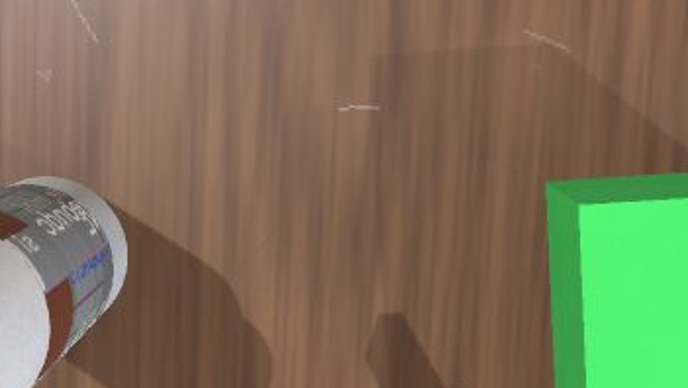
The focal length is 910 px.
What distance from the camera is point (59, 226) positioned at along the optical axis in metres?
0.214

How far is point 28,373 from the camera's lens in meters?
0.181

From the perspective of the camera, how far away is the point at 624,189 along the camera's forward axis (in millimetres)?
229

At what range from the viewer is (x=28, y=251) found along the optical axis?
19.2 centimetres

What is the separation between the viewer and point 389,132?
0.247 meters

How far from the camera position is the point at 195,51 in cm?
24.4
